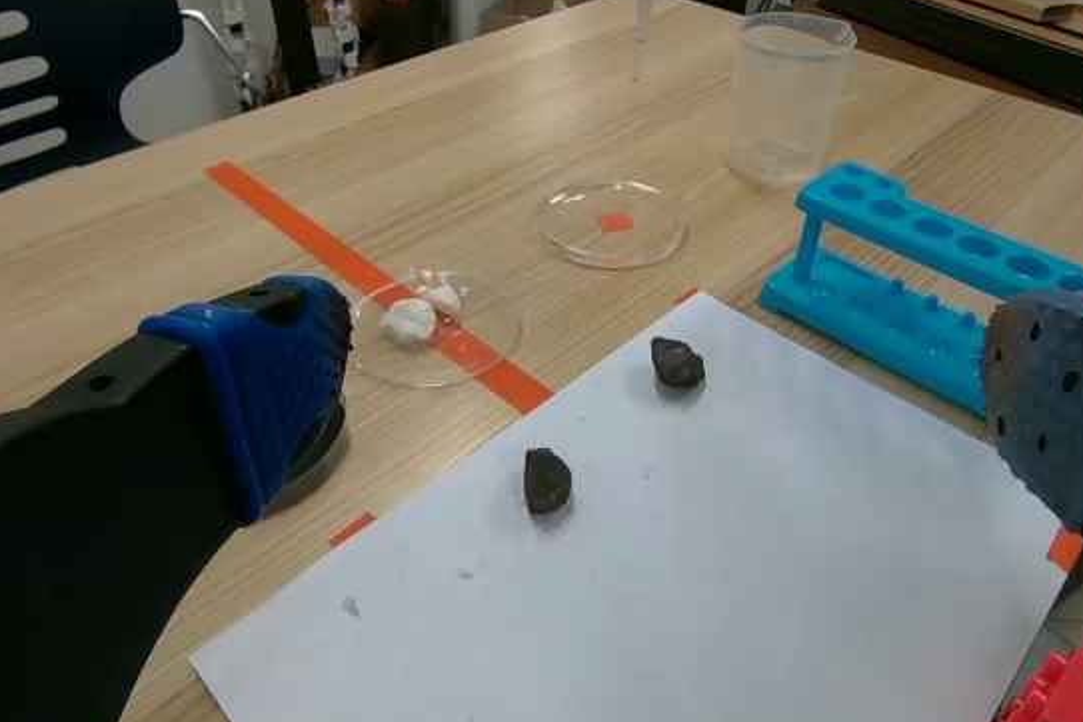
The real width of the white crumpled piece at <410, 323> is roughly 27 mm.
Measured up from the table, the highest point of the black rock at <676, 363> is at 19 mm.
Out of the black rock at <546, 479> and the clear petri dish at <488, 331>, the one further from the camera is the clear petri dish.
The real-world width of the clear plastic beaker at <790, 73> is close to 68 mm.
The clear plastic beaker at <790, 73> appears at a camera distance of 499 mm.
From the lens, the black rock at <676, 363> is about 375 mm away.
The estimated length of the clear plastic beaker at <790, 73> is 123 mm.
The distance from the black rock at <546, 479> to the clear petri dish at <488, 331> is 114 mm.
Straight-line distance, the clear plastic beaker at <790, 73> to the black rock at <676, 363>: 233 mm.
